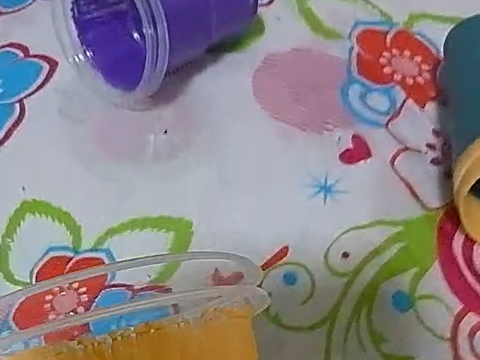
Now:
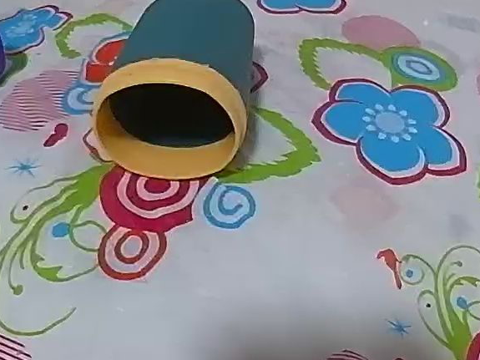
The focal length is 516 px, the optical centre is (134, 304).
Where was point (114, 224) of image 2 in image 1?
[463, 305]
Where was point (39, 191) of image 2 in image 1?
[358, 234]
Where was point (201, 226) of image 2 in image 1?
out of view
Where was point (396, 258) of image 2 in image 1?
out of view
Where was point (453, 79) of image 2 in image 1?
out of view
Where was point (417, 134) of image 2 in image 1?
out of view
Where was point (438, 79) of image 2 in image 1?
out of view
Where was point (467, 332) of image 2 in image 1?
out of view
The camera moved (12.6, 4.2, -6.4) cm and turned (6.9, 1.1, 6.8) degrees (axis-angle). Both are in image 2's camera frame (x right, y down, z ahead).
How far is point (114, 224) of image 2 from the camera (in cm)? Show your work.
Same point in image 1: (463, 305)
Lens distortion: too large to triangulate
Estimated depth ≈ 22.7 cm
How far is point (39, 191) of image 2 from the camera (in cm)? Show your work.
Same point in image 1: (358, 234)
Lens distortion: too large to triangulate
Estimated depth ≈ 24.9 cm
